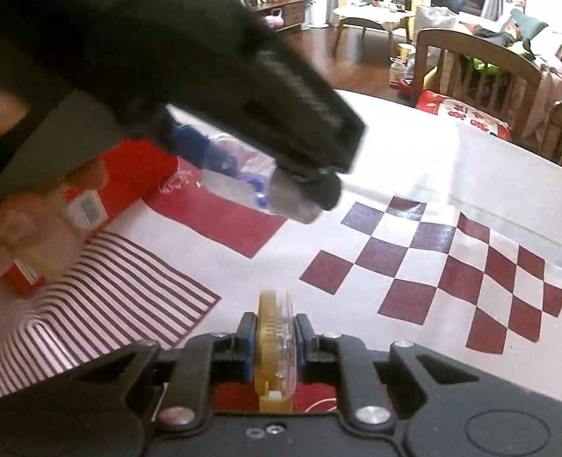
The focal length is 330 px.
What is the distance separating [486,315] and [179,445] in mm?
242

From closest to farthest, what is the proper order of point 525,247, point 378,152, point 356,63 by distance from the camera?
1. point 525,247
2. point 378,152
3. point 356,63

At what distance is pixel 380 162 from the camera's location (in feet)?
1.180

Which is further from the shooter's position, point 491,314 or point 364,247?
point 364,247

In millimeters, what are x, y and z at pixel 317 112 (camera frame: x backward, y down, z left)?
(-107, -39, -12)

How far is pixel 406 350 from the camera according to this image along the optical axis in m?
0.084

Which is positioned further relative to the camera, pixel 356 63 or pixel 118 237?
pixel 356 63

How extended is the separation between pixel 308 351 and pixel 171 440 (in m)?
0.057

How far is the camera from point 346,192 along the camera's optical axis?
0.324 metres

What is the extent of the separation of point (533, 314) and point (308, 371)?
236 millimetres

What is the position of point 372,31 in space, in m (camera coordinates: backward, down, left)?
(-3.632, -2.545, -1.179)

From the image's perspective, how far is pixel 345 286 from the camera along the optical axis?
245 millimetres

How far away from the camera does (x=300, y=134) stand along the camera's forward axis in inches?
4.57

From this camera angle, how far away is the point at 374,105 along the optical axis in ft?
1.531

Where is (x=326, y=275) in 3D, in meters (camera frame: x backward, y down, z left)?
(-0.253, 0.036, -0.035)

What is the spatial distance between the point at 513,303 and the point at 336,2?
4891 mm

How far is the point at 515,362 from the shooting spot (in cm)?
18.4

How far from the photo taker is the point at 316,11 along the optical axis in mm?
3914

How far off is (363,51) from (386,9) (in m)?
0.614

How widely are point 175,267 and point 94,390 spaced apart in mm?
213

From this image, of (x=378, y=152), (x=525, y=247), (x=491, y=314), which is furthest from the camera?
(x=378, y=152)

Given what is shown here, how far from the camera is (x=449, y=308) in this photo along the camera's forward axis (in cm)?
21.5

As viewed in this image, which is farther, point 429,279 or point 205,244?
point 205,244
